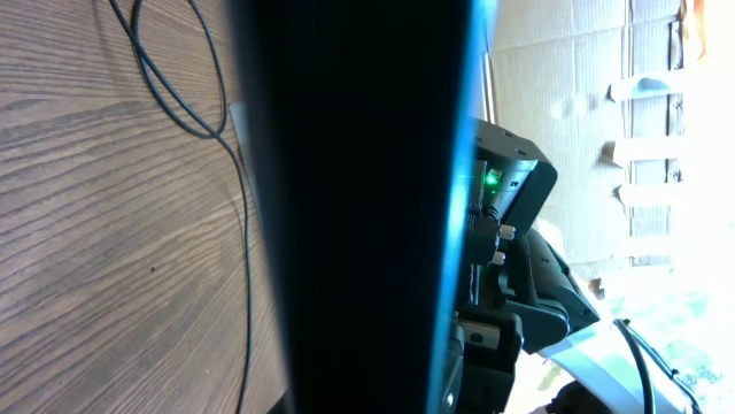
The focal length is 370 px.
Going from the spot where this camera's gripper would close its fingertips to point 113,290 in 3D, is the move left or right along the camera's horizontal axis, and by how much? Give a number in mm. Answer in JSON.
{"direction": "left", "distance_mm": 185}

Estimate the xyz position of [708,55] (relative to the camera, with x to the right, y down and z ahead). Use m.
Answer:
(0.742, -0.332, 0.808)

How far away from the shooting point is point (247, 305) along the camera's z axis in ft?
1.525

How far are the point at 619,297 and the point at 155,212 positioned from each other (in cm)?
110.7

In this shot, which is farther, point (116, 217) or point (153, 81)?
point (153, 81)

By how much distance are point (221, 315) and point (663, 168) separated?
1013 millimetres

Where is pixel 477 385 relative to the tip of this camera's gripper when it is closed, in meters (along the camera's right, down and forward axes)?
(0.055, 0.054, 0.088)

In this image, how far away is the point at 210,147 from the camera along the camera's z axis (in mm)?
439

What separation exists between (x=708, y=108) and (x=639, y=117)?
0.146 metres

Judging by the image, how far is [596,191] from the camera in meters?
0.912

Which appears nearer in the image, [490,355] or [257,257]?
[490,355]

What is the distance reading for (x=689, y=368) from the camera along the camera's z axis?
1.030 metres

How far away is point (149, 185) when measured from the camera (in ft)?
1.065

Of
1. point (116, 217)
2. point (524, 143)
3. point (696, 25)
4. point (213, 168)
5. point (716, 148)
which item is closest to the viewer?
point (524, 143)

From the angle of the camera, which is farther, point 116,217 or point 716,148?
point 716,148

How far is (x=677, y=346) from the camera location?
1013 mm

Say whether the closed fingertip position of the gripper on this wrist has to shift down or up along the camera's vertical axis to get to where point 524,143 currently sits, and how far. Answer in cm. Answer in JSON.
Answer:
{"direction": "up", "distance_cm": 7.4}

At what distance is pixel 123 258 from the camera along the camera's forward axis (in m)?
0.283

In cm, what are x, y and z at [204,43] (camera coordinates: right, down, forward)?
(-20.3, -20.5, 46.1)

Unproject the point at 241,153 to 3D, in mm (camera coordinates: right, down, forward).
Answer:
(-175, -75, 514)

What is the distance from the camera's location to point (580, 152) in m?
0.889

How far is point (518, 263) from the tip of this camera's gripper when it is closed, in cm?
16.8

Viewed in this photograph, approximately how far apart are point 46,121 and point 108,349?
0.158 metres

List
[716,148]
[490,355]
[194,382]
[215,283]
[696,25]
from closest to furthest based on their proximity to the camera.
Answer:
1. [490,355]
2. [194,382]
3. [215,283]
4. [696,25]
5. [716,148]

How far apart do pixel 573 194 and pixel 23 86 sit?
100.0cm

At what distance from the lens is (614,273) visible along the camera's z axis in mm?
968

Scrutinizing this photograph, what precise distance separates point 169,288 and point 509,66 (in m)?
0.820
